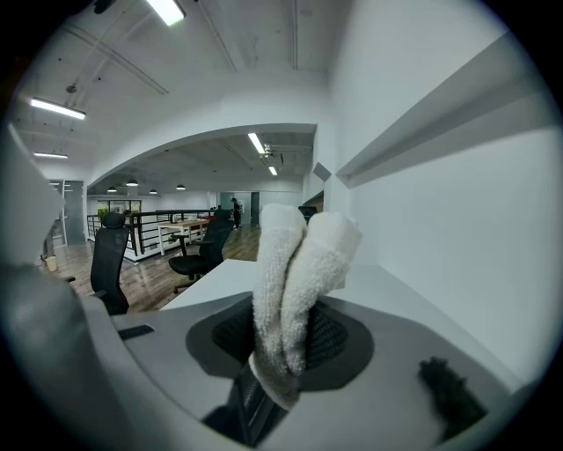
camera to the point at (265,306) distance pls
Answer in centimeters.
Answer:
6.8
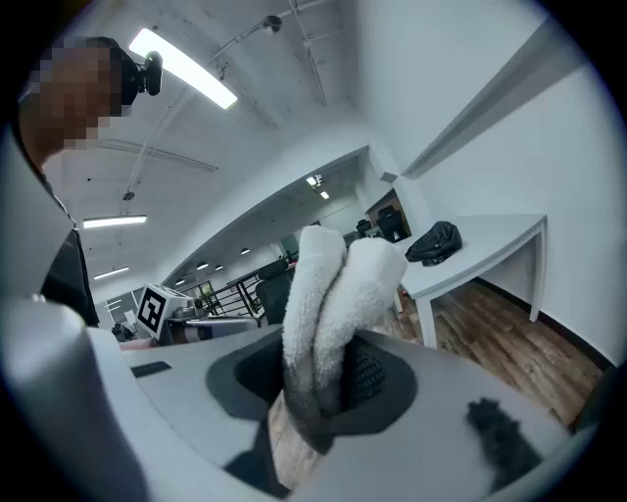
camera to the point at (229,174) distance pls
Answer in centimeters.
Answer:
254.5
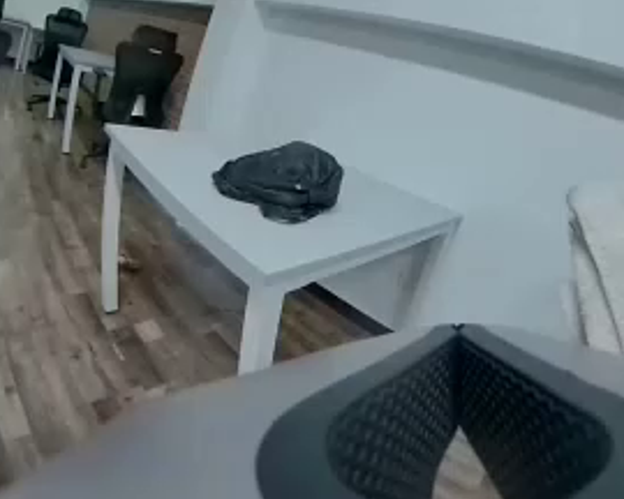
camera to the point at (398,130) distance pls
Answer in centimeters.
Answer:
152.6
